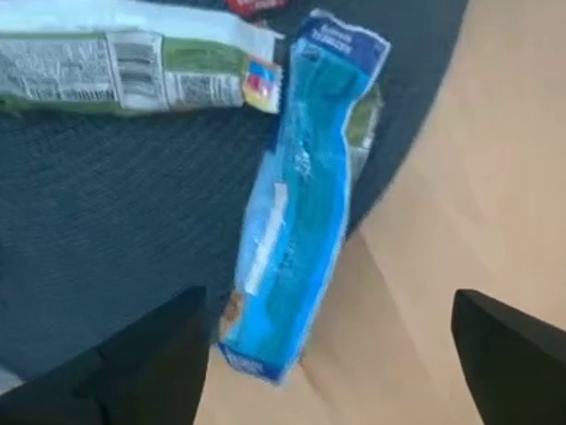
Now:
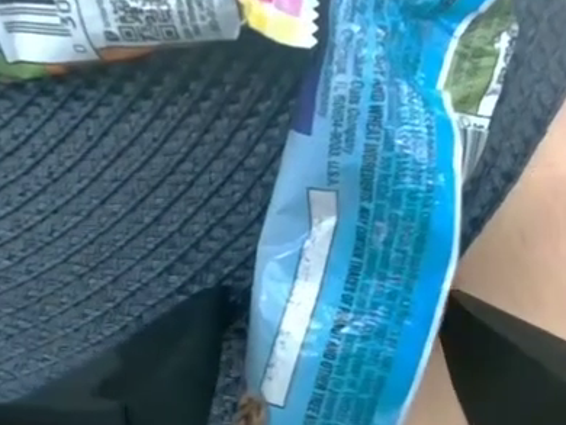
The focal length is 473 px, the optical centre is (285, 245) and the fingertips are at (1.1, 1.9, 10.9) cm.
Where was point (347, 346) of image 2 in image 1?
[290, 265]
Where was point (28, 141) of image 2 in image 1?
[120, 148]
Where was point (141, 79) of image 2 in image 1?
[186, 118]
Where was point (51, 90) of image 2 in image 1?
[137, 123]
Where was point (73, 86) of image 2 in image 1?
[149, 121]
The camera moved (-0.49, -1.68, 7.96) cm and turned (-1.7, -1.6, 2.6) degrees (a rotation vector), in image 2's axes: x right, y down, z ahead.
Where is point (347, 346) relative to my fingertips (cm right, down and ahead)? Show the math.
In image 1: (290, 265)
Lens distortion: small
With the camera's turn undone = (290, 265) rotated by (1.7, 1.6, -2.6) degrees = (304, 250)
Disparity in y = 250 - 346 = -96 px
Pixels from centre = 250 - 245 = 5 px
Depth = (focal length * move down - pixels from centre * move ahead) / disparity = (473 * (-1.68) - 5 * 7.96) / (-96) = (-794.64 - 39.8) / (-96) = -834.44 / (-96) = 8.7 cm
Right of the camera = (x - centre x) * depth / focal length = (347 - 285) * 8.7 / 473 = 1.1 cm
Down from the camera = (y - centre y) * depth / focal length = (346 - 245) * 8.7 / 473 = 1.9 cm
From the fingertips = (right, down, depth) - fingertips = (1.1, 1.9, 8.7) - (1.1, 1.9, 10.9) = (0.0, 0.0, -2.2) cm
Between the fingers? yes
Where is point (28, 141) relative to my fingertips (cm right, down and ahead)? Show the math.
In image 1: (120, 148)
Lens distortion: small
With the camera's turn undone = (120, 148) rotated by (1.7, 1.6, -2.6) degrees = (129, 142)
Disparity in x = 129 - 28 = 101 px
Pixels from centre = 129 - 285 = -156 px
Depth = (focal length * move right - pixels from centre * move ahead) / disparity = (473 * (-0.49) - (-156) * 7.96) / 101 = (-231.77 - (-1241.76)) / 101 = 1009.99 / 101 = 10.0 cm
Right of the camera = (x - centre x) * depth / focal length = (28 - 285) * 10.0 / 473 = -5.4 cm
Down from the camera = (y - centre y) * depth / focal length = (141 - 245) * 10.0 / 473 = -2.2 cm
From the fingertips = (right, down, depth) - fingertips = (-5.4, -2.2, 10.0) - (1.1, 1.9, 10.9) = (-6.5, -4.1, -0.9) cm
Between the fingers? no
